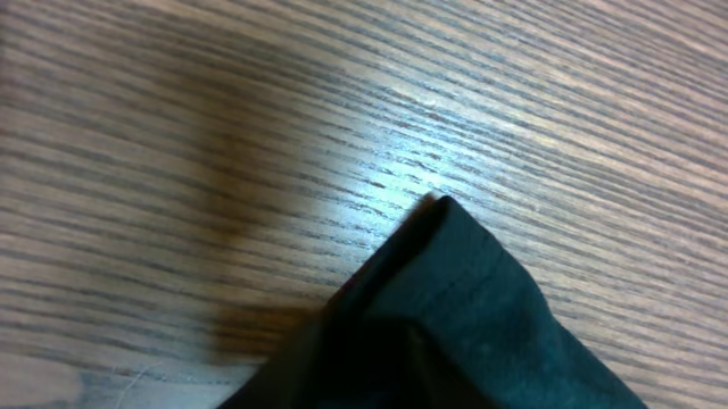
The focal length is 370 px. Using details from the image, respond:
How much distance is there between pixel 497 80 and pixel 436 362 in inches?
2.99

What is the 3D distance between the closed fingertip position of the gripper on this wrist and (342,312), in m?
0.008

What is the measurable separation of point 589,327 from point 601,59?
0.081 meters

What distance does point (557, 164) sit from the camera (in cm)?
10.7

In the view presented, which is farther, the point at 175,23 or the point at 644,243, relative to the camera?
the point at 644,243

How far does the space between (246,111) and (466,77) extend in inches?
2.33

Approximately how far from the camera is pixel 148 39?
8.7 centimetres

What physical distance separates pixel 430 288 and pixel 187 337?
0.065 m

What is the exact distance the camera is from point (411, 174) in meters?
0.100

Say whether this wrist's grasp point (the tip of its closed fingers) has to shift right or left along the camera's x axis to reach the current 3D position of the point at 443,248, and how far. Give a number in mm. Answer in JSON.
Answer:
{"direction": "right", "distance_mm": 22}

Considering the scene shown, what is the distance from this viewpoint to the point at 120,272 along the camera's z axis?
0.090m

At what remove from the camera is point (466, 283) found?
10.1 centimetres

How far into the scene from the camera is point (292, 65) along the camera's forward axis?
0.304ft

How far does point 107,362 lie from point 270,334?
0.040 metres

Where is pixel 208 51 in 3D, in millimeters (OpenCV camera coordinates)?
(-38, -37, 89)

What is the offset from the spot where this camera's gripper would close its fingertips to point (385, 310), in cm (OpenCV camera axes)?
(0.6, -0.6, 0.3)

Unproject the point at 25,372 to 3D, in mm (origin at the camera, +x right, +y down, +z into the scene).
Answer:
(-82, 40, 89)

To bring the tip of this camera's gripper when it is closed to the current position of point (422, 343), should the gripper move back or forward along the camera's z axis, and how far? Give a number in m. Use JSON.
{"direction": "back", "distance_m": 0.017}

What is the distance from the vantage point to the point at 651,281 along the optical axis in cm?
11.6

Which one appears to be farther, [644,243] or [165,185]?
[644,243]

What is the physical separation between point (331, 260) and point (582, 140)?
8.1 cm

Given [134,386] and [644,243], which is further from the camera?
[644,243]

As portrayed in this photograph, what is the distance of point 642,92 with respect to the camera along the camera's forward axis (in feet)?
0.360

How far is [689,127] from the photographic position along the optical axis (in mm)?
114

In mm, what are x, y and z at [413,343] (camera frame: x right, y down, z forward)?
(10, 30, 80)
